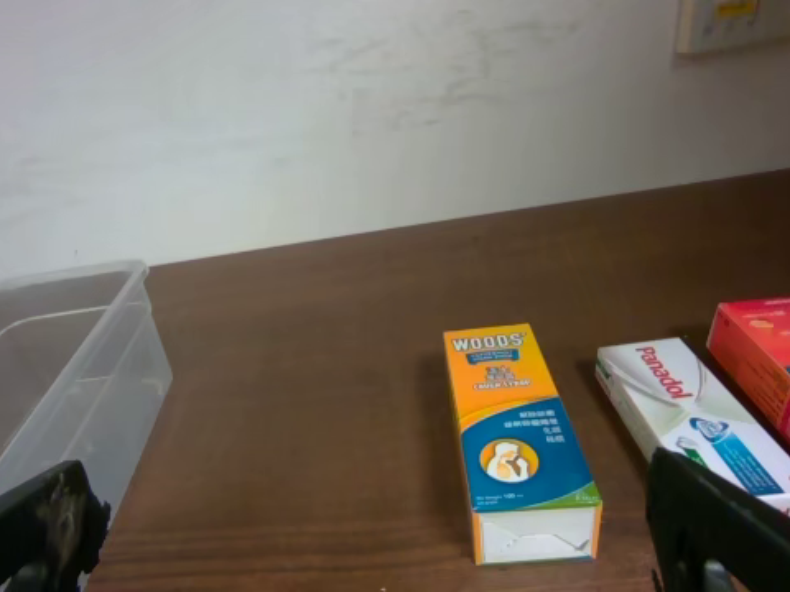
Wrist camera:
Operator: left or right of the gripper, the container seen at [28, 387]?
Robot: Left, as far as I can tell.
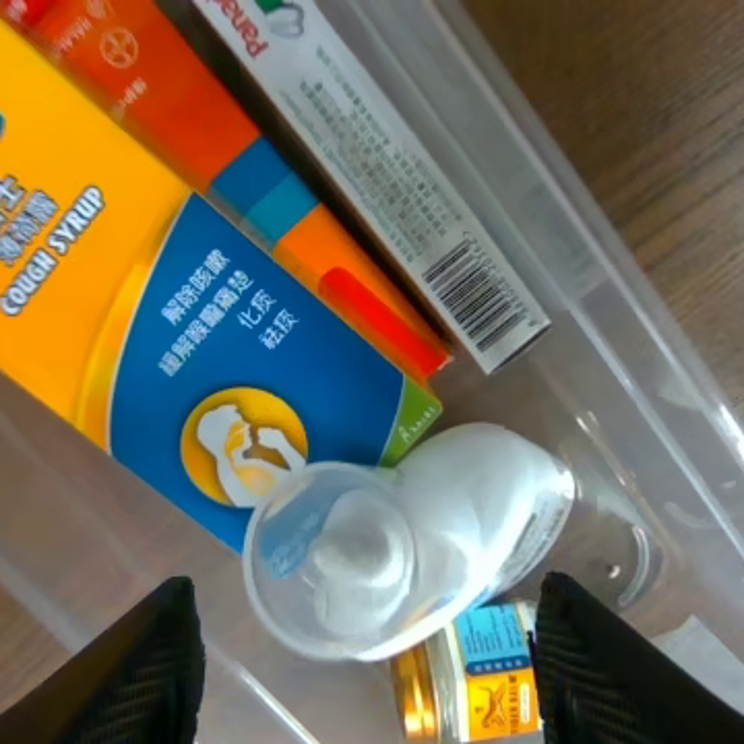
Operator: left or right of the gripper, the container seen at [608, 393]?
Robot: Right, as far as I can tell.
